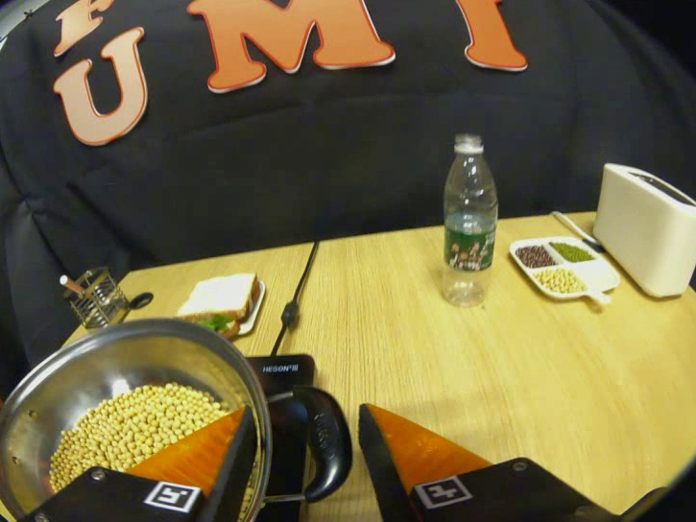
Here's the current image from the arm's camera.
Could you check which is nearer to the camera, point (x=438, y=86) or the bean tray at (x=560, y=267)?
bean tray at (x=560, y=267)
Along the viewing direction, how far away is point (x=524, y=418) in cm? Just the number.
21.4
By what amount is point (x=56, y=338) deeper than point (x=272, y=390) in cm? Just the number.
32.0
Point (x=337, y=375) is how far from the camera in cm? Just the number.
30.0
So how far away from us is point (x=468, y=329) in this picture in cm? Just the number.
33.6
